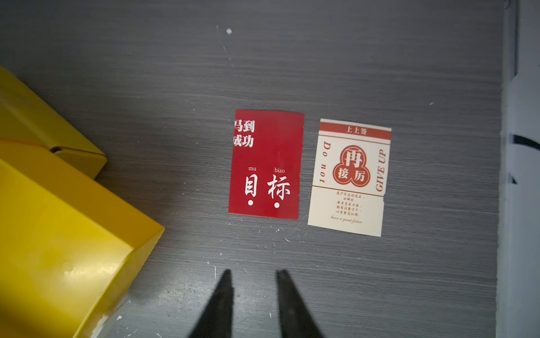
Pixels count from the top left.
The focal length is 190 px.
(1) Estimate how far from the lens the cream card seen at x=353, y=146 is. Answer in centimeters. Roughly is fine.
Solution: I'd say 26 centimetres.
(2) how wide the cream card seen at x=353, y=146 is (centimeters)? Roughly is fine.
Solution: I'd estimate 10 centimetres.
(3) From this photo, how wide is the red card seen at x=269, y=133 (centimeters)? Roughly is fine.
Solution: roughly 10 centimetres
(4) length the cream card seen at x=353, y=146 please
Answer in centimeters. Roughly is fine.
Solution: Looks like 14 centimetres.
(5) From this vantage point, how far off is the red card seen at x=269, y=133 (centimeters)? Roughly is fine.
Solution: I'd estimate 27 centimetres.
